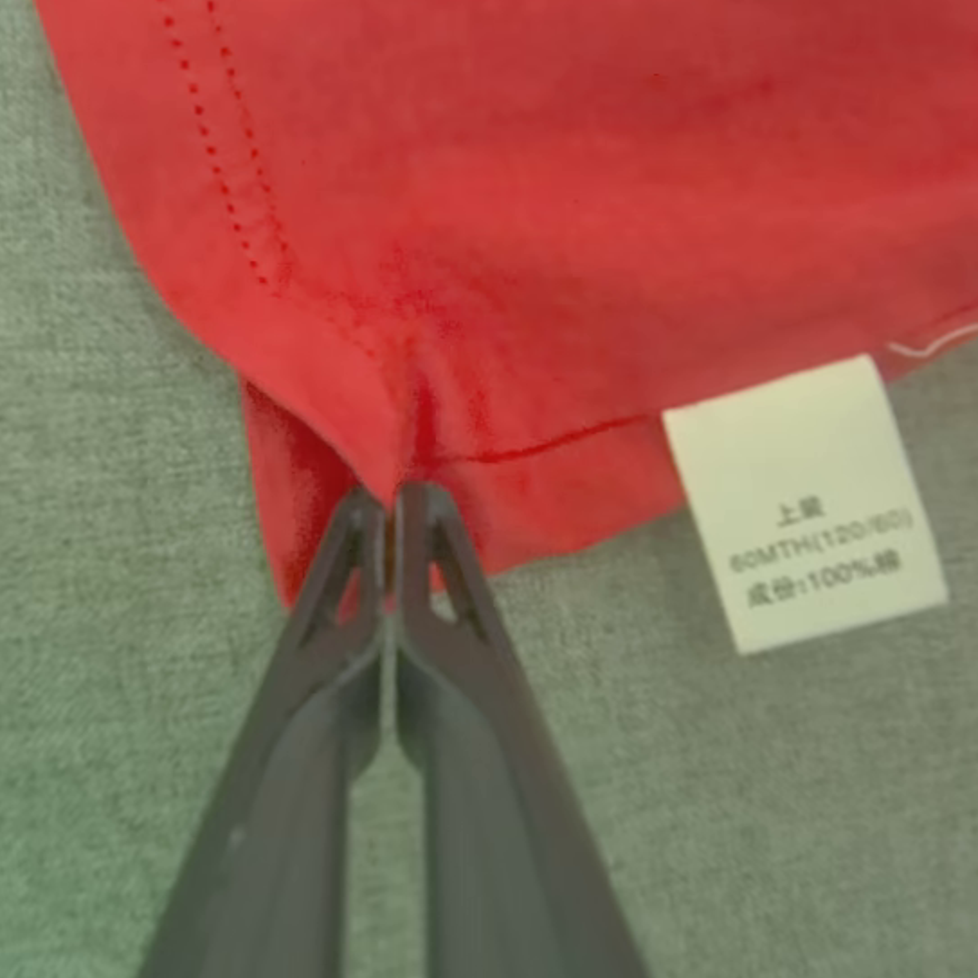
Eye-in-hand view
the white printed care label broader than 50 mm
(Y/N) N
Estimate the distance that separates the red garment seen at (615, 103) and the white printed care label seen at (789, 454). 53 mm
